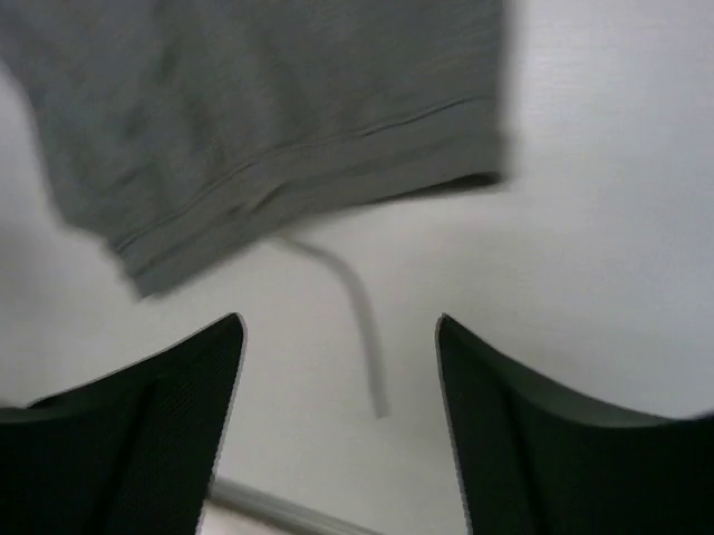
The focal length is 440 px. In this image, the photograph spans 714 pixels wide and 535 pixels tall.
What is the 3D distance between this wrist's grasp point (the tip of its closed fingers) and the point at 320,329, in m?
0.206

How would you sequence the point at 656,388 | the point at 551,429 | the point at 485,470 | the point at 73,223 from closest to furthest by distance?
the point at 551,429 → the point at 485,470 → the point at 656,388 → the point at 73,223

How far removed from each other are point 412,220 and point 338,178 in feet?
0.206

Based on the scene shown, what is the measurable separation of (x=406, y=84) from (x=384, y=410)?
0.804 ft

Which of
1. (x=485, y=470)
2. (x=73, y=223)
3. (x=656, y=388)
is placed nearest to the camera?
(x=485, y=470)

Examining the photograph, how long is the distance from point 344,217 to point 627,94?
0.198 meters

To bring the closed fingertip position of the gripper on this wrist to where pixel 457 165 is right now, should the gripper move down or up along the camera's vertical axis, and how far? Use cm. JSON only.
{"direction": "up", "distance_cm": 9.1}

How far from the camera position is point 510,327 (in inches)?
12.08

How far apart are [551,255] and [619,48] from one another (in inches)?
5.13

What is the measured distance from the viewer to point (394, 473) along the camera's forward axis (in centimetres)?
35.5

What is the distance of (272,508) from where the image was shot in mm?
401

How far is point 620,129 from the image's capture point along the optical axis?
266 millimetres

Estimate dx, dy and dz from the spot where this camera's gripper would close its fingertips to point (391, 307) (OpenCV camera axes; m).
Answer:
(0.032, 0.008, 0.181)

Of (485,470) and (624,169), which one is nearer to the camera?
(485,470)

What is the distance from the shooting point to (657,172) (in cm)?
26.4

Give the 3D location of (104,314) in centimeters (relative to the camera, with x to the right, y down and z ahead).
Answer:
(-24.6, 4.0, 42.2)

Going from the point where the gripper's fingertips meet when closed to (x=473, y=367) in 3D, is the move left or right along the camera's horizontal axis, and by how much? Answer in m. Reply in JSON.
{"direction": "right", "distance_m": 0.034}

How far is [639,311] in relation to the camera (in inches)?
11.02

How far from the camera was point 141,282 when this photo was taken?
39.8cm

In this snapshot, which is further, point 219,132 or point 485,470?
point 219,132

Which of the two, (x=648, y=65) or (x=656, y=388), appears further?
(x=656, y=388)

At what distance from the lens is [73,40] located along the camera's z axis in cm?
37.7

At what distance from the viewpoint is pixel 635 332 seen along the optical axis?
0.928 feet

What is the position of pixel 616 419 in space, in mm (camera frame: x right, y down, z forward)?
(38, 21, 64)

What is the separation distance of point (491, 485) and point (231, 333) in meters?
0.086

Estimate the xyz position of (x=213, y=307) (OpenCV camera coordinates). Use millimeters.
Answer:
(-125, 29, 381)

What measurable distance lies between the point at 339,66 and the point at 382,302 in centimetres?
17.4
